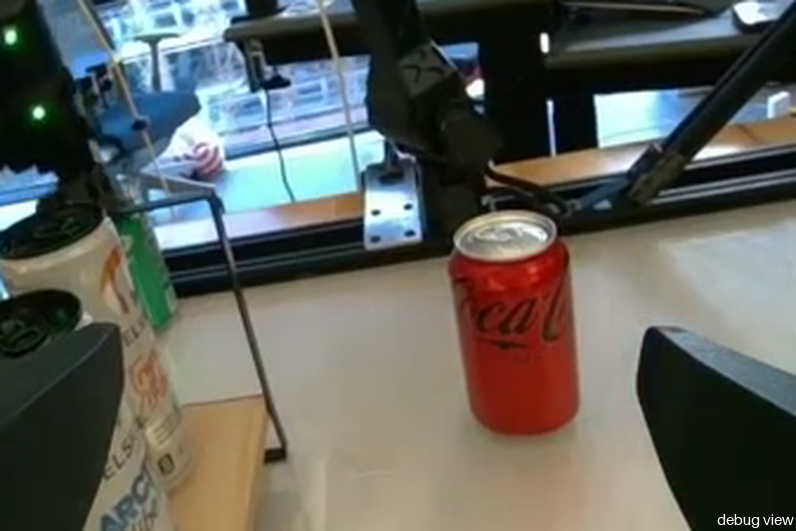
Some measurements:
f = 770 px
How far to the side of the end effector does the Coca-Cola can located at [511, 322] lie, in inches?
4.2 to the right
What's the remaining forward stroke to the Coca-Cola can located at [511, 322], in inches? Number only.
10.7
